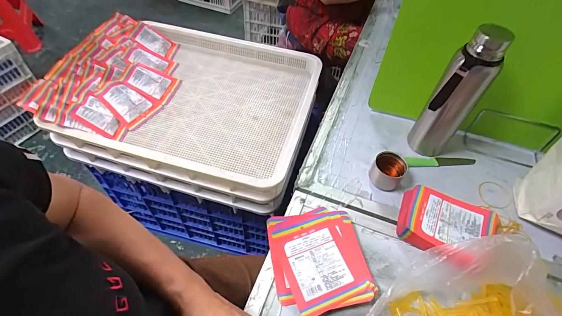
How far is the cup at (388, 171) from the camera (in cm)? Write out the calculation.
Edges: (397, 154), (377, 189)
Actual span ≈ 7.9 cm
Span in the image = √((397 − 377)² + (189 − 154)²) = 40 px
Focal length ≈ 300 px
Depth = focal length × actual span ÷ span in the image = 300 × 7.9 ÷ 40 = 59.2 cm
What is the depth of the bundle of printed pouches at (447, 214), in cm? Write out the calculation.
Edges: (402, 198), (495, 232)
Actual span ≈ 17.8 cm
Span in the image = √((495 − 402)² + (232 − 198)²) = 99 px
Depth = focal length × actual span ÷ span in the image = 300 × 17.8 ÷ 99 = 53.9 cm
